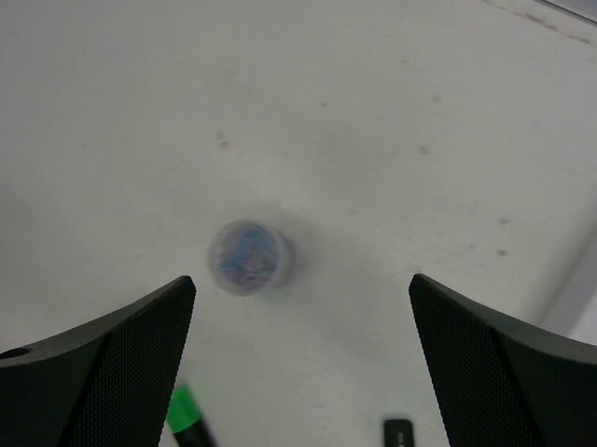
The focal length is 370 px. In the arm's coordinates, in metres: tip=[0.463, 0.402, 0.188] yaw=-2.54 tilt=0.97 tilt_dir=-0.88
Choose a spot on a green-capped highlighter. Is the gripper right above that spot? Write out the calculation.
Green-capped highlighter: at (189, 428)
Going straight down, the gripper lands at: (329, 267)
Gap right in the picture ≈ -0.120 m
Gap up in the picture ≈ -0.140 m
Picture right, in the arm's axes = (cos(yaw), sin(yaw)) = (cos(-2.54), sin(-2.54)) = (-0.824, -0.566)
Picture up, in the arm's axes = (-sin(yaw), cos(yaw)) = (0.566, -0.824)
Move = gap right × picture right + gap up × picture up = -0.120 × (-0.824, -0.566) + (-0.140) × (0.566, -0.824) = (0.020, 0.183) m
New position = tip + move = (0.463, 0.402) + (0.020, 0.183) = (0.483, 0.585) m
Length of the move = √(0.020² + 0.183²) = 0.184 m
Lined up (within 0.02 m)? 0.184 ≥ 0.02, so no
